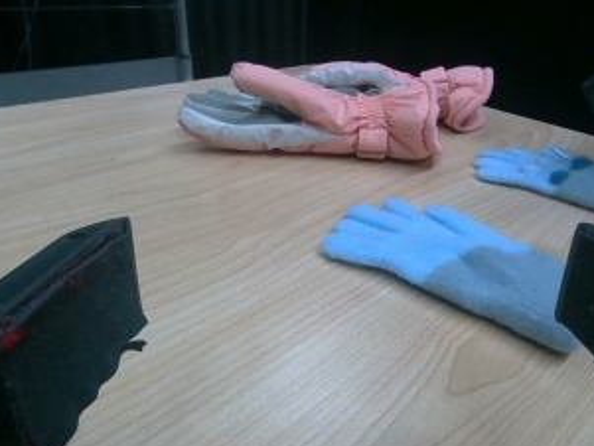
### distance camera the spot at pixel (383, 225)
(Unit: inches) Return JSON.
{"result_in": 9.3}

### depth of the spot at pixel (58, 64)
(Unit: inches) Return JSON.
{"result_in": 56.5}

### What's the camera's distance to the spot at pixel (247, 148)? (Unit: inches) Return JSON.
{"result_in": 13.0}

